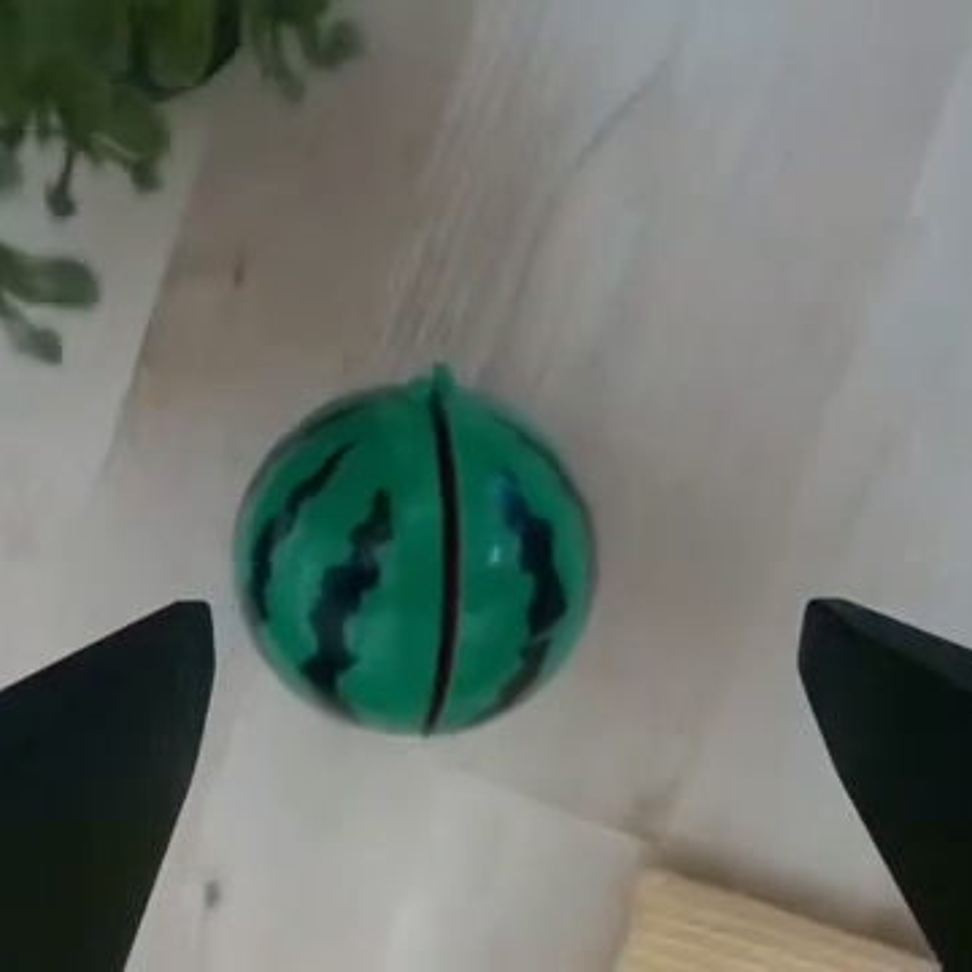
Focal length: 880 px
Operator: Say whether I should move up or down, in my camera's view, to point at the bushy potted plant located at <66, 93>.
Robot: up
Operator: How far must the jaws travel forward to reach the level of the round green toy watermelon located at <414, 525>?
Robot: 24 millimetres
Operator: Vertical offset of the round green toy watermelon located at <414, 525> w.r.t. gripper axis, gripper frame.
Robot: 7 millimetres up
